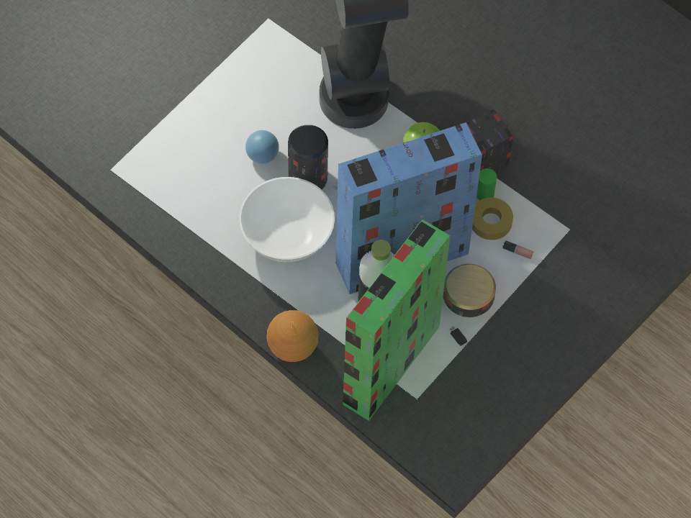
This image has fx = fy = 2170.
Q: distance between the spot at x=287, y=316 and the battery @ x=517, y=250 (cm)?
41
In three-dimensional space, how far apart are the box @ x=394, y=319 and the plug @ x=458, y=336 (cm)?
30
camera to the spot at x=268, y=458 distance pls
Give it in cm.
409
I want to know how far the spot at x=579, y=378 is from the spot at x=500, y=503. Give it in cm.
63
